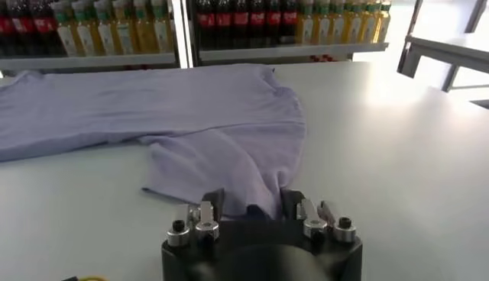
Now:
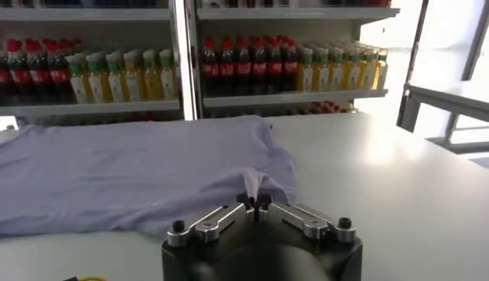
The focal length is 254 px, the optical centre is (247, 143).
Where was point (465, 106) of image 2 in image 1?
[466, 57]
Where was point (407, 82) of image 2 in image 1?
[409, 34]
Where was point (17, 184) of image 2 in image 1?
[24, 125]
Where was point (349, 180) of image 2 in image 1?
[352, 120]
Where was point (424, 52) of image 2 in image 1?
[428, 5]
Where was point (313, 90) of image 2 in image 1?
[312, 43]
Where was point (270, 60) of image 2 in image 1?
[269, 10]
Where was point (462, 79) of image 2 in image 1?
[466, 31]
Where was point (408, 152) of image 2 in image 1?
[408, 96]
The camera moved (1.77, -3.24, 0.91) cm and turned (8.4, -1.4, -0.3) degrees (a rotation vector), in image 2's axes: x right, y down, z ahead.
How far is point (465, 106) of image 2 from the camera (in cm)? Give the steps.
Match in image 1: (466, 57)
Lens distortion: small
Without the rotation = (466, 57) rotated by (-8.4, 1.4, 0.3) degrees = (469, 97)
Shift in y = 97 - 106 = -9 px, too small to triangulate
Depth ~ 81.5 cm
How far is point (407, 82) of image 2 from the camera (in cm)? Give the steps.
Match in image 1: (409, 34)
Lens distortion: small
Without the rotation = (409, 34) rotated by (-8.4, 1.4, 0.3) degrees = (410, 75)
Shift in y = 75 - 82 = -7 px, too small to triangulate
Depth ~ 106.3 cm
